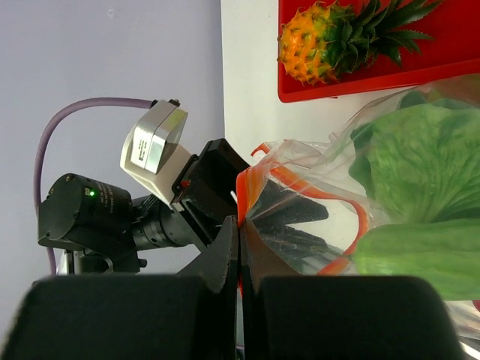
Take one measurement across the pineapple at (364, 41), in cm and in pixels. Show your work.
Actual size: about 16.3 cm
Edge pixels: (279, 44), (415, 40)
Apparent size = sqrt((415 - 279)^2 + (44 - 40)^2) = 136 px
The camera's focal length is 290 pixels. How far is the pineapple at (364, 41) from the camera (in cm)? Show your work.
Distance from the camera = focal length * actual size / apparent size = 290 * 16.3 / 136 = 34.8 cm
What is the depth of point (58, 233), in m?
0.23
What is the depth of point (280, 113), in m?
0.59
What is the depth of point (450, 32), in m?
0.29
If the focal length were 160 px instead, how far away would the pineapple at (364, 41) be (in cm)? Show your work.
Distance from the camera = focal length * actual size / apparent size = 160 * 16.3 / 136 = 19.2 cm
